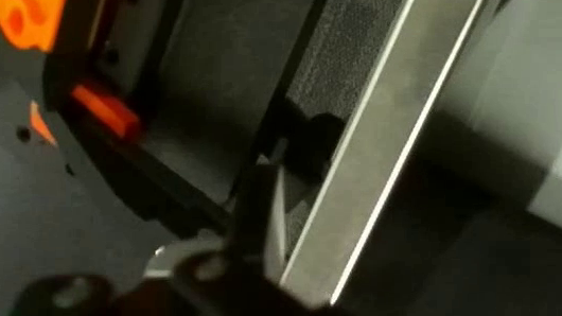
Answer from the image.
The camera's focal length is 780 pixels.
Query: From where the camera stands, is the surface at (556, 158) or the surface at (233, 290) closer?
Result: surface at (233, 290)
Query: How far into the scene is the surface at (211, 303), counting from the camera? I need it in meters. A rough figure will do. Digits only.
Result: 0.11
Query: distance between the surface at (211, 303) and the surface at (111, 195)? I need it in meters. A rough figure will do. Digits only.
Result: 0.16
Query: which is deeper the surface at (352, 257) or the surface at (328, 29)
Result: surface at (328, 29)
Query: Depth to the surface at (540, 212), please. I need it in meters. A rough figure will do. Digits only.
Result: 0.26
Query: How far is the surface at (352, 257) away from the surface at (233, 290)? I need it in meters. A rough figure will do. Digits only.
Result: 0.11
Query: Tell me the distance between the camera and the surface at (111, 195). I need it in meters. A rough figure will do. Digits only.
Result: 0.26
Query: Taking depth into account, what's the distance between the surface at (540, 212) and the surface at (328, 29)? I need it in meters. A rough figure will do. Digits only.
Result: 0.09
